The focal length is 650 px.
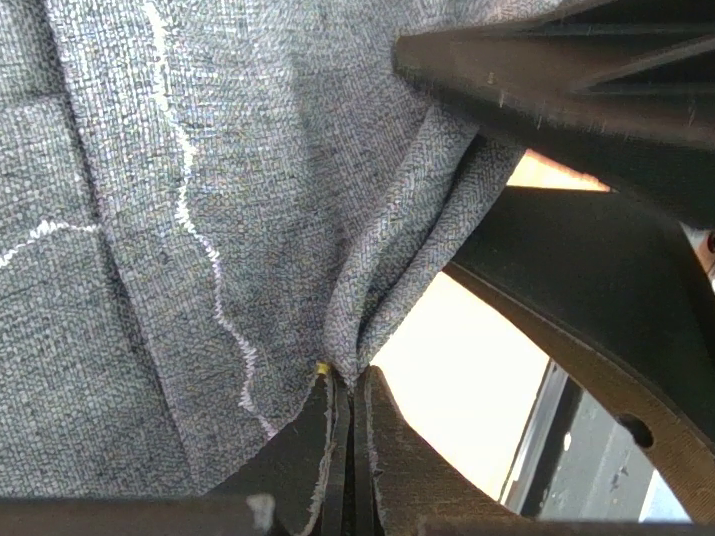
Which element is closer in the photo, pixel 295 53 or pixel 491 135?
pixel 491 135

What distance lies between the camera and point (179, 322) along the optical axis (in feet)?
0.45

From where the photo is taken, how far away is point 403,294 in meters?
0.15

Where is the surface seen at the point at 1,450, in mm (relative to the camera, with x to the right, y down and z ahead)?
(-65, 33, 116)

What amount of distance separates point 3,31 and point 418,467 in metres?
0.10

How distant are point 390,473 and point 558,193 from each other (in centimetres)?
10.9

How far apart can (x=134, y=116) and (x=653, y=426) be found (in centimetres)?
12.4

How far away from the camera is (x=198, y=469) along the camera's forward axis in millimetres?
143

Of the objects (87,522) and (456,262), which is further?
(456,262)

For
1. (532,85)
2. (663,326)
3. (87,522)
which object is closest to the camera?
(87,522)

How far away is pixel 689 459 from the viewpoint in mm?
132

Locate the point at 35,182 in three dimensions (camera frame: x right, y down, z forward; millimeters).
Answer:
(-57, -15, 116)

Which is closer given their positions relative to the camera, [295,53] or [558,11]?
[558,11]

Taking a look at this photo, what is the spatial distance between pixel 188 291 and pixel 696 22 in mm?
116

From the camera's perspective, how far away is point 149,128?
127 mm

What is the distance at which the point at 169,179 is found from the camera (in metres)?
0.13

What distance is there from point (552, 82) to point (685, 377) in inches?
2.69

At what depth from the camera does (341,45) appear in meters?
0.16

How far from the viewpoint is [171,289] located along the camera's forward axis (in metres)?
0.13

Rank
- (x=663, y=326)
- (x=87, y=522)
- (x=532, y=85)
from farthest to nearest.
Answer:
1. (x=663, y=326)
2. (x=532, y=85)
3. (x=87, y=522)

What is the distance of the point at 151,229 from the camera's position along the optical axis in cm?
13.0

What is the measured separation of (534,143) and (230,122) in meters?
0.06

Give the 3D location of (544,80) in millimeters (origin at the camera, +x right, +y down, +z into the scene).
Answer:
(34, -34, 120)
